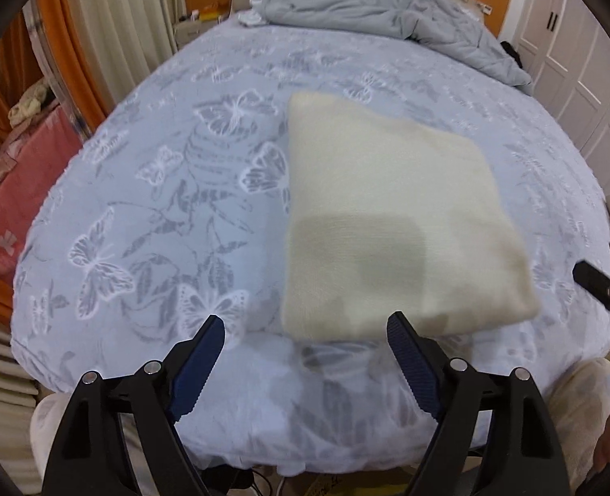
cream garment pixel:
(x=389, y=220)
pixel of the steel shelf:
not in this picture
point (x=290, y=355) distance from lens:
7.3 in
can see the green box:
no
direct distance point (x=407, y=350)–point (x=411, y=178):
5.9 in
pixel of the blue butterfly-print bedspread:
(x=164, y=180)
